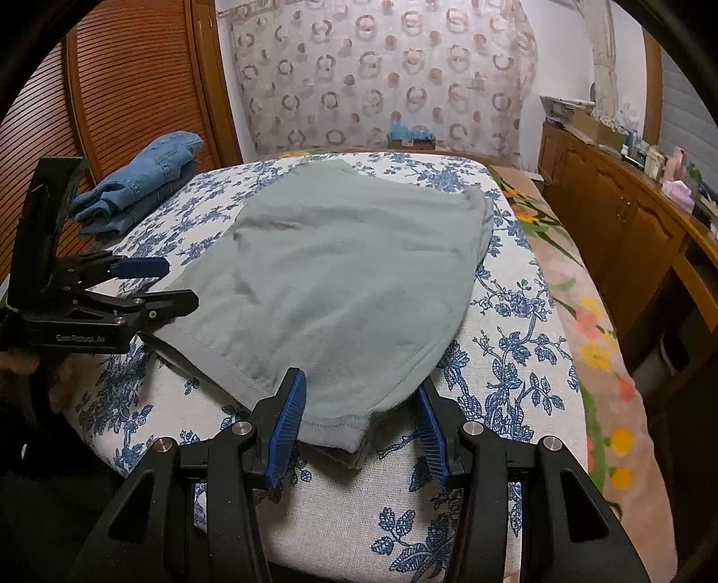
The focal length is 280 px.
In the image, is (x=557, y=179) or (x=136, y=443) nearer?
(x=136, y=443)

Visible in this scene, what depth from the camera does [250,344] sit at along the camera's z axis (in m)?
0.150

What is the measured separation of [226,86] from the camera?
154.7cm

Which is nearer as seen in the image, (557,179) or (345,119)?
(557,179)

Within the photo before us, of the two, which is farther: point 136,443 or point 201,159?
point 201,159

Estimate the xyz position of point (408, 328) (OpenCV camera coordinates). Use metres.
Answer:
(0.030, 0.011, 0.156)

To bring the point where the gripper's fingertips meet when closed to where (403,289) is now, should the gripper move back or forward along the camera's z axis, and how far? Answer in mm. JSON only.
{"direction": "forward", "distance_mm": 47}

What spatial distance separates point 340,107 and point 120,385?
2.148 metres

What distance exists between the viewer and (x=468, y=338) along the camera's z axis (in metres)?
0.166

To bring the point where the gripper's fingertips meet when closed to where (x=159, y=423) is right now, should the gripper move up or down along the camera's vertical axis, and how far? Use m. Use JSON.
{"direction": "down", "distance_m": 0.032}

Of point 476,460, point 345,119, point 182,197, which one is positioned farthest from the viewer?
point 345,119

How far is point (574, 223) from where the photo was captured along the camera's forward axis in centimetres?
124.8

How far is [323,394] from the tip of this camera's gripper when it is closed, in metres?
0.017

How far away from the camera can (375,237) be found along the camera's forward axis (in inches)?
8.60

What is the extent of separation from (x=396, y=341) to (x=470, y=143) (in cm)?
209.3

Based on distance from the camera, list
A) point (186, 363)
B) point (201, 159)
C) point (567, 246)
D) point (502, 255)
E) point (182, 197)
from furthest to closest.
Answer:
point (201, 159)
point (567, 246)
point (182, 197)
point (502, 255)
point (186, 363)

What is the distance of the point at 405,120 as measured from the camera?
1.661m

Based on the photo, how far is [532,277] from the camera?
20.4 centimetres

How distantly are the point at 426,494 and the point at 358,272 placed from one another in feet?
0.459

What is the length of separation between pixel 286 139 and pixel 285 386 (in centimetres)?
233.7

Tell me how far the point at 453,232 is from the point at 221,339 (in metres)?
0.199

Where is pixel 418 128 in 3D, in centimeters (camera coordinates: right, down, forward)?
(46.5, -128.5, 168.9)

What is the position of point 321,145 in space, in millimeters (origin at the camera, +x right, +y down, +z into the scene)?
(-248, -1266, 1919)

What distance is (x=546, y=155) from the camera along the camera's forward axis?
145.0cm

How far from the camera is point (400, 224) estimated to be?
231 millimetres

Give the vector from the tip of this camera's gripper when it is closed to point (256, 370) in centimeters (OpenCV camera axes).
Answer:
(-5.2, -0.4, 1.2)

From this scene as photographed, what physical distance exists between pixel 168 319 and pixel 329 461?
125mm
